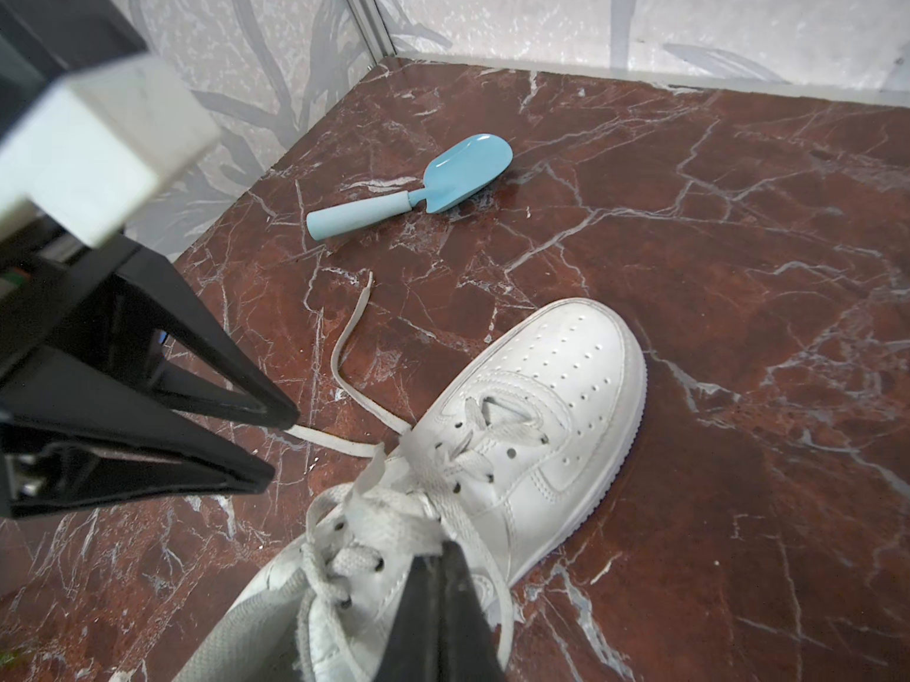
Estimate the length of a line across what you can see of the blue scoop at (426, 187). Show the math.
True size ≈ 20.0 cm
Edges: (317, 240), (510, 148)
Size in the image = sqrt((510 - 317)^2 + (240 - 148)^2) = 214 px
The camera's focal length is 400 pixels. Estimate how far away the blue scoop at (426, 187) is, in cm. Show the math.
Distance from the camera = focal length * true size / size in the image = 400 * 20.0 / 214 = 37.4 cm
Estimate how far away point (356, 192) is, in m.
0.441
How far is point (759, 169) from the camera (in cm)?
26.4
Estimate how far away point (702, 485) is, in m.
0.192
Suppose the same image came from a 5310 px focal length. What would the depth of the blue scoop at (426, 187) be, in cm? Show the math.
Distance from the camera = focal length * true size / size in the image = 5310 * 20.0 / 214 = 496.3 cm
